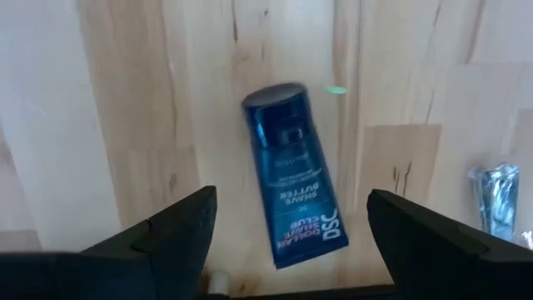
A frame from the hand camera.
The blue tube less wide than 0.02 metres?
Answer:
no
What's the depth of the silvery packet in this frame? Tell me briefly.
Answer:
0.150 metres or so.
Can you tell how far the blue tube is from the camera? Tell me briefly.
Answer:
It's 0.127 metres away.
